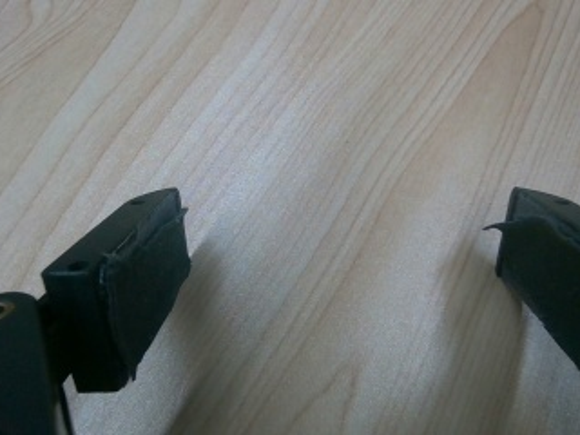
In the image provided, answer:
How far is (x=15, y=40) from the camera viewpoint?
0.142 metres

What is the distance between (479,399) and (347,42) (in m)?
0.115

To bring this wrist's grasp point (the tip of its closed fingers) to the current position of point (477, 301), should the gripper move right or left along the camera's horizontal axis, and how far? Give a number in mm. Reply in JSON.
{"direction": "right", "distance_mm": 30}

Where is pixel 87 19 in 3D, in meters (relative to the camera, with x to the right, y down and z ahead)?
(-0.072, -0.071, 0.145)

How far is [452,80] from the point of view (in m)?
0.126

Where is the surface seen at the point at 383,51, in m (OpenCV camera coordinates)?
(0.032, -0.057, 0.133)

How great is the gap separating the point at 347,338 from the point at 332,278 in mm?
15

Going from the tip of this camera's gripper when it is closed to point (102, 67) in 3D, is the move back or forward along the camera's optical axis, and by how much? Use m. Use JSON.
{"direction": "forward", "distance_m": 0.024}

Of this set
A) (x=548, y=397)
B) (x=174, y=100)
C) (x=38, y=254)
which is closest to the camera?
(x=548, y=397)

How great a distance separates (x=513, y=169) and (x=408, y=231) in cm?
3.8

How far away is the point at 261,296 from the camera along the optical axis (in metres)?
0.099

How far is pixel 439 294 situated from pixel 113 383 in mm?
74

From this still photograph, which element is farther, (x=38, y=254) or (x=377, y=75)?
(x=377, y=75)

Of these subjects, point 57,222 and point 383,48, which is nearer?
point 57,222

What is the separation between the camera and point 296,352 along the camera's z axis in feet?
0.304

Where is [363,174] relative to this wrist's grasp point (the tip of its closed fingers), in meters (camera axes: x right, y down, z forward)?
(0.005, -0.014, 0.002)

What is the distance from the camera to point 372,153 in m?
0.115

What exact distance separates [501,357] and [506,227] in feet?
0.102

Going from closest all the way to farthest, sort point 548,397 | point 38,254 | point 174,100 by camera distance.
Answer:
point 548,397 < point 38,254 < point 174,100

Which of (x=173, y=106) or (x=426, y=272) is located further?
(x=173, y=106)

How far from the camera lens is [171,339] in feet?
0.314

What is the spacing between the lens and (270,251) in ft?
0.340

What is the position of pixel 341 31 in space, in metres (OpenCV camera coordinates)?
(0.018, -0.066, 0.138)

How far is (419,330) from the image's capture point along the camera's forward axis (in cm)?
9.3

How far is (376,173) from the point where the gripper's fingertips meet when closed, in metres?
0.017

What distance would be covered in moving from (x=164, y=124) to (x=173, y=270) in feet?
0.189

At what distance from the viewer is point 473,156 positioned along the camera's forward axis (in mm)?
113
